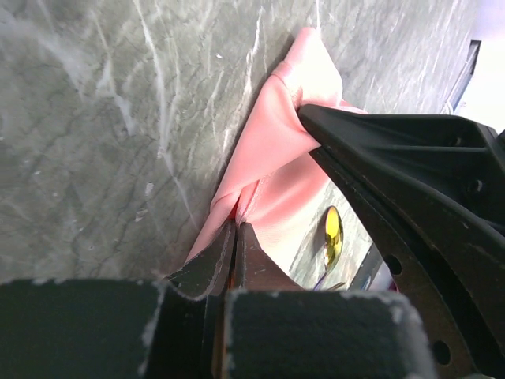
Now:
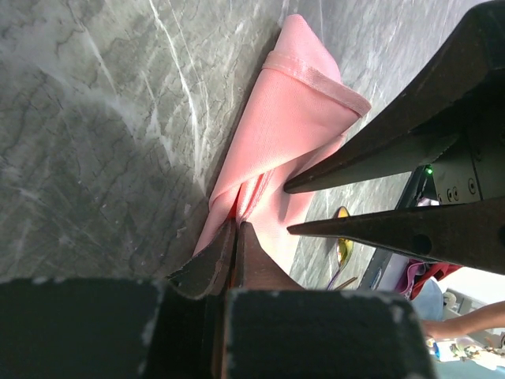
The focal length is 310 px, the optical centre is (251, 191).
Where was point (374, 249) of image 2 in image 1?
[364, 255]
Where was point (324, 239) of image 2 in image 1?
[311, 240]
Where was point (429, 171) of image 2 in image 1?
hidden
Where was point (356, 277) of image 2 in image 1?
[344, 282]
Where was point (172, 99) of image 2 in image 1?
[132, 53]
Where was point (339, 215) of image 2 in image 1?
[329, 214]
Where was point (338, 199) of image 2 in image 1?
[328, 197]
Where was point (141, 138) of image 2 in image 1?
[90, 95]
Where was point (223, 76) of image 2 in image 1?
[198, 36]
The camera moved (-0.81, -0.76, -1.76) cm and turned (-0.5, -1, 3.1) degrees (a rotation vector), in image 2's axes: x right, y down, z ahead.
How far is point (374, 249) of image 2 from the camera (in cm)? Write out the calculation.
In image 1: (364, 255)
Lens distortion: small
Without the rotation = (364, 255) rotated by (0.5, 1, -3.1) degrees = (373, 246)
Shift in y = 246 - 249 = -3 px, too small to triangulate
Depth ≈ 44.0 cm
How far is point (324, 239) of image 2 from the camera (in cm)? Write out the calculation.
In image 1: (311, 240)
Lens distortion: small
Without the rotation = (311, 240) rotated by (0.5, 1, -3.1) degrees = (319, 234)
Shift in x = 319 - 324 = -5 px, too small to triangulate
Depth ≈ 26.9 cm
